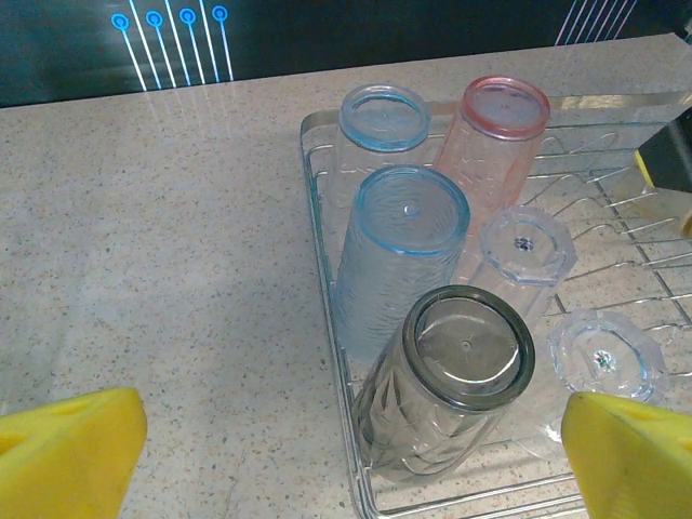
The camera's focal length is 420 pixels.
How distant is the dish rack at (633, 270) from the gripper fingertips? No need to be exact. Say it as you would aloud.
Four hundred thirty-five millimetres
